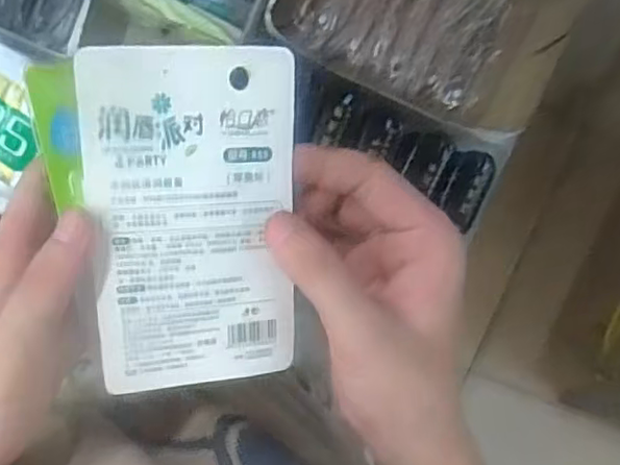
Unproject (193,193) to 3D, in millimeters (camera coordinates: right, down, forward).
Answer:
(-49, -14, 262)

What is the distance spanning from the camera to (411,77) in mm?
705

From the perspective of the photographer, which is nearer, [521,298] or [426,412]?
[426,412]

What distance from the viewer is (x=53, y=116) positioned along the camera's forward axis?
0.829 feet

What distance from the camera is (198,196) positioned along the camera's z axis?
0.263 meters

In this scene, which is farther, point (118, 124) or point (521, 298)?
point (521, 298)

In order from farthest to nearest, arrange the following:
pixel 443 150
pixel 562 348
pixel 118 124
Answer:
1. pixel 562 348
2. pixel 443 150
3. pixel 118 124

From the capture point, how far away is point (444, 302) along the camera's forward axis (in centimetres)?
27.8

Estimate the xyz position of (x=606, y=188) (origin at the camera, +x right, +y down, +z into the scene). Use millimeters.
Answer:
(622, -77, 1497)

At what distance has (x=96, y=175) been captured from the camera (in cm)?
24.7

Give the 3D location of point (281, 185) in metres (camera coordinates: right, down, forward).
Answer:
(-0.013, -0.018, 0.278)

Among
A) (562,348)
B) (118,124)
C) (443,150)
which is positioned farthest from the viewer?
(562,348)

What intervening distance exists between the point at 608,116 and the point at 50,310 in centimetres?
145.8

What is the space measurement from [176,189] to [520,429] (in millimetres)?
1497

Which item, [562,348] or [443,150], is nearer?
[443,150]

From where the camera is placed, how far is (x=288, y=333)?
0.934ft

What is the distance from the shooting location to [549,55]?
2.318 ft

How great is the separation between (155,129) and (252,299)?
0.263 ft

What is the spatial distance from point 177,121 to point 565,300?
4.674 feet

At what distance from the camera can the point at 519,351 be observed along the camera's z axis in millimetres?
1556

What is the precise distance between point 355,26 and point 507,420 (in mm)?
1176

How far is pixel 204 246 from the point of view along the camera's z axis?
26.6 cm

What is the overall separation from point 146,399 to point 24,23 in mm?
463
